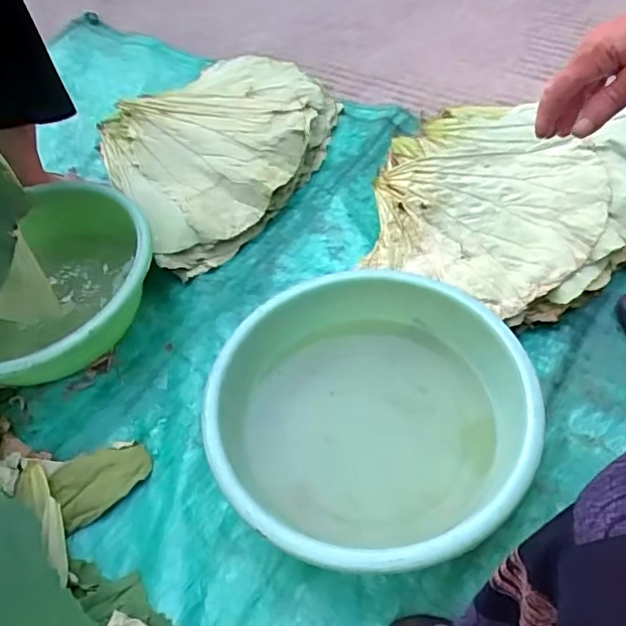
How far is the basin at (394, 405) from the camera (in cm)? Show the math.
Edge pixels: (202, 422), (545, 422)
Real span: about 37.6 cm
Span in the image = 545 - 202 = 343 px
Focal length: about 560 px
Distance = focal length * real span / span in the image = 560 * 37.6 / 343 = 61.4 cm
